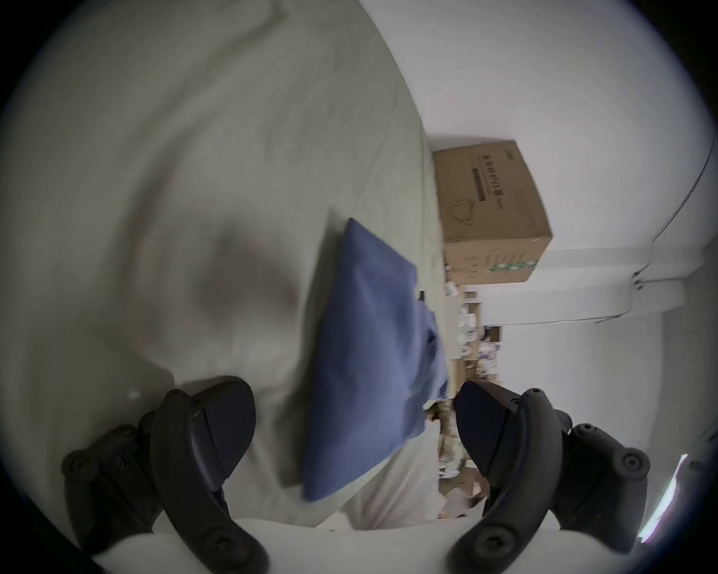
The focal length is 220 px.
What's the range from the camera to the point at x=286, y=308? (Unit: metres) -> 0.104 m
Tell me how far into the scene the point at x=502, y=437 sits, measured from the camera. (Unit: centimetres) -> 5.5 cm
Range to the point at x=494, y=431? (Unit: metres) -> 0.061 m
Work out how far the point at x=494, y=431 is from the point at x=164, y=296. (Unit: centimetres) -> 12.4 cm
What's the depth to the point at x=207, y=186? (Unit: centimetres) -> 6.5 cm
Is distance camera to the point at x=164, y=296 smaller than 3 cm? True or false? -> false
